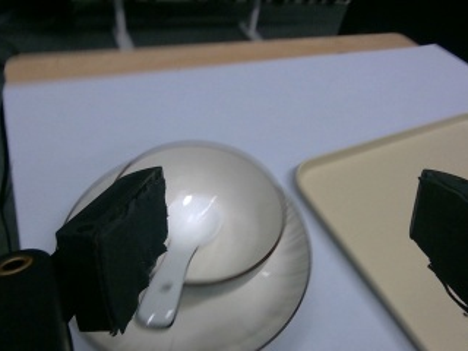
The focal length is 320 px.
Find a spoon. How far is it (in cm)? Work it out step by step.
Location: (195, 218)
Opposite edges: (161, 326), (200, 197)
Size in pixels = √((200 − 161)² + (326 − 197)²) = 135 px
Real size ≈ 10.0 cm
Depth = focal length × real size / size in pixels = 320 × 10.0 / 135 = 23.7 cm
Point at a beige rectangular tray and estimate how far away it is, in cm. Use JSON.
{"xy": [356, 182], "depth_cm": 34.6}
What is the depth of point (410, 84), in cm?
54.6
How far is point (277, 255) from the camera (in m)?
0.246
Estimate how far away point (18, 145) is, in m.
0.288
